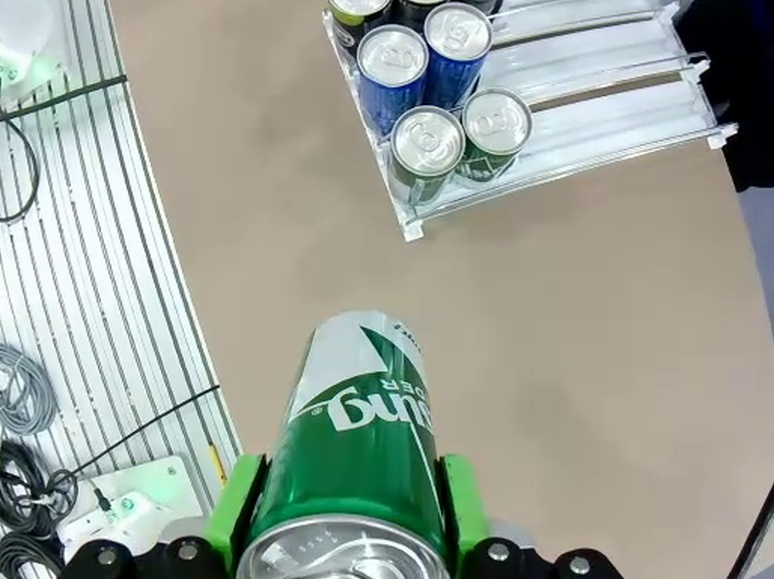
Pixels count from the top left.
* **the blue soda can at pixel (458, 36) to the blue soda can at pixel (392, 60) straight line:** 54 millimetres
